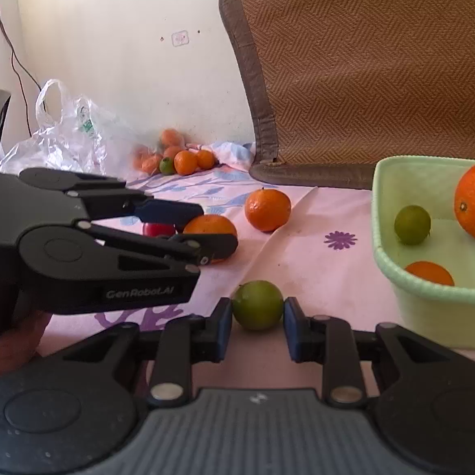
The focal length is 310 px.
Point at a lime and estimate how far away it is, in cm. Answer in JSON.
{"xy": [257, 303], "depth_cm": 13.4}
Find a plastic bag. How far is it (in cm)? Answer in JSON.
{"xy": [90, 139], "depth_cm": 47.0}
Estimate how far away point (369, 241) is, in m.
0.220
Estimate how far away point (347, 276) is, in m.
0.191
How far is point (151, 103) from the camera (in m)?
0.505
